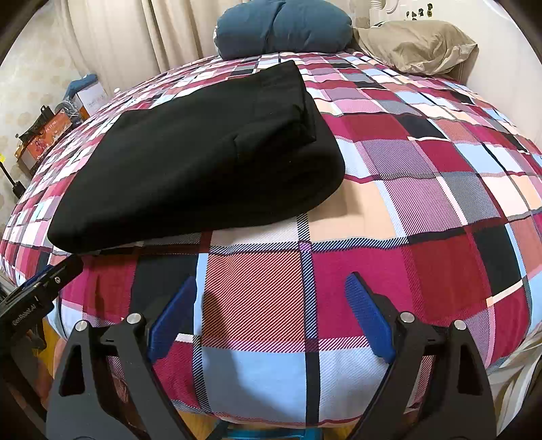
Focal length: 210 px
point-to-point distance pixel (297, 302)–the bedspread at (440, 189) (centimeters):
14.4
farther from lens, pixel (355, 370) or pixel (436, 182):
pixel (436, 182)
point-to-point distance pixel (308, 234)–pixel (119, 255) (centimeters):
14.4
